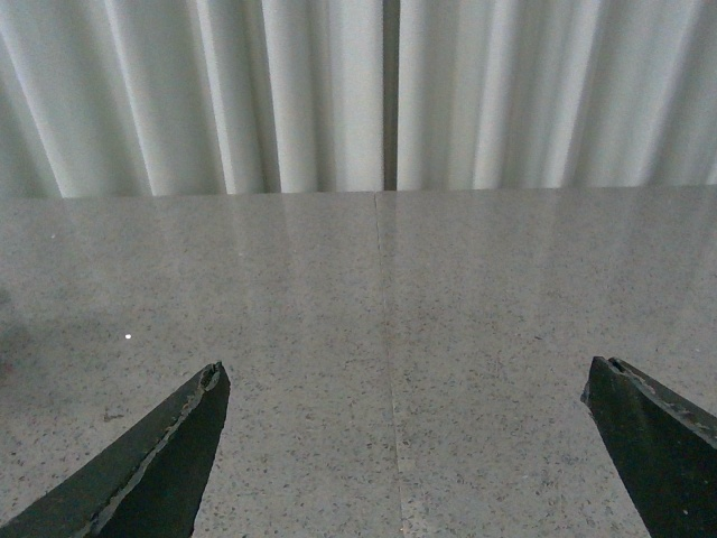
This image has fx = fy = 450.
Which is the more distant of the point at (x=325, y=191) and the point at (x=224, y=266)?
The point at (x=325, y=191)
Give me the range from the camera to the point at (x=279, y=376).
Approximately 32.9 cm
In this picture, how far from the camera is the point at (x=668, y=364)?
Approximately 33.5 cm
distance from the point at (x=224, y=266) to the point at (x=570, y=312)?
Approximately 34.3 cm
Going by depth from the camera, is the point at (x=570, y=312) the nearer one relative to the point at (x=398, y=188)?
Yes
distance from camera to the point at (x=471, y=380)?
Approximately 32.2 cm
